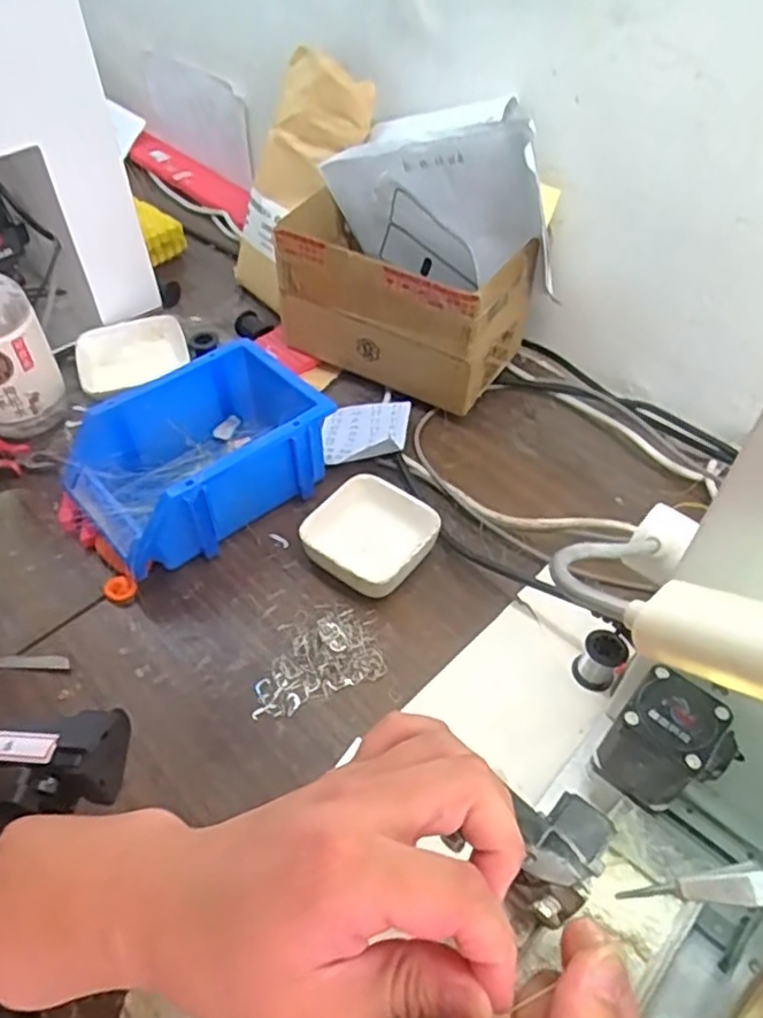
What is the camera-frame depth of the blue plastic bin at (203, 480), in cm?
55.2
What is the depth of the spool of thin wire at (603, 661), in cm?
45.5
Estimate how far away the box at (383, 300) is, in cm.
64.6
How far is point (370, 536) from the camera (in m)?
0.512
